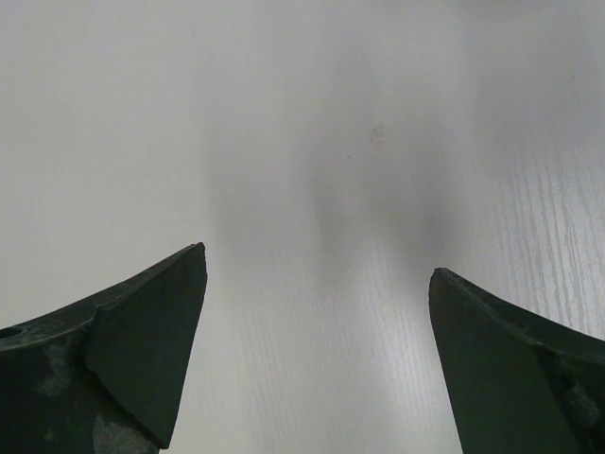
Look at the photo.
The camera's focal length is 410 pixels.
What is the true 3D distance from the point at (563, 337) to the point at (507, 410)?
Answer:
Roughly 0.8 inches
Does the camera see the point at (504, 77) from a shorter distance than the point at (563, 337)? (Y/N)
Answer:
N
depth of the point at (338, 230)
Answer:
Roughly 10.0 inches
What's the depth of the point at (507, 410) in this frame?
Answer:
Roughly 3.3 inches
